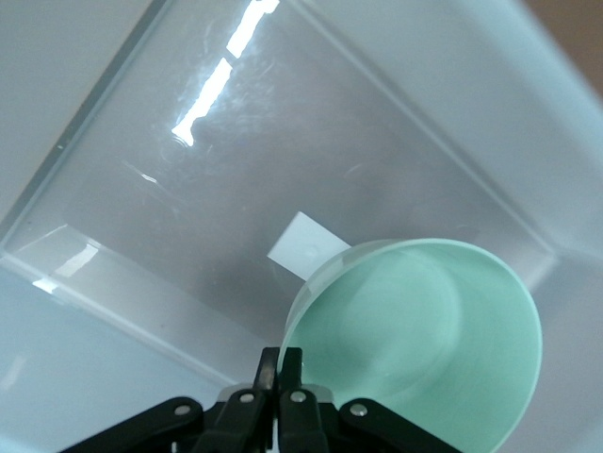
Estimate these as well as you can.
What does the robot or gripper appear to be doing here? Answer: It seems to be placing a green cup or bowl into a plastic bin, or lifting it out.
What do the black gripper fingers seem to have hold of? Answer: The rim of a mint-green cup or bowl
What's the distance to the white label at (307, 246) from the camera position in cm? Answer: ~22.4 centimetres.
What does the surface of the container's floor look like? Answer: Shiny, with bright reflections and faint scuffs
